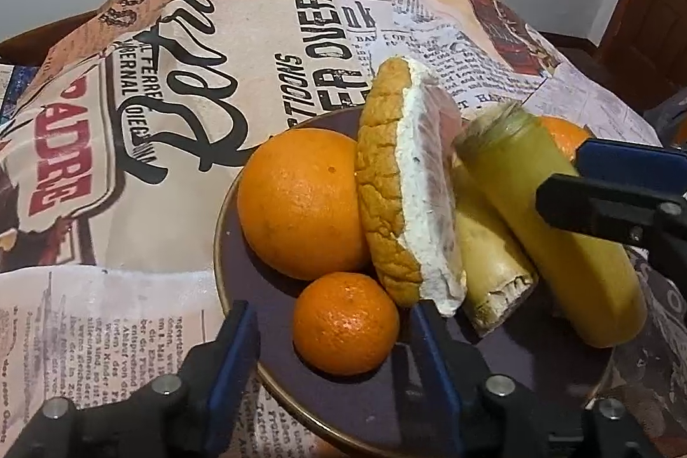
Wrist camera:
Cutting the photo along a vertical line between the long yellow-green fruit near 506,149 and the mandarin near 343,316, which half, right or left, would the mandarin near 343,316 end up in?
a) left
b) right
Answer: a) left
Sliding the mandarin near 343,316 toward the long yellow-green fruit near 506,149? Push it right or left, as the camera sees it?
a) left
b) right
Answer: b) right
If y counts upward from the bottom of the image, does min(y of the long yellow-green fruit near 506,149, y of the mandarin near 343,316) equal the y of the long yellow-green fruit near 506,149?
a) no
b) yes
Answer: a) no
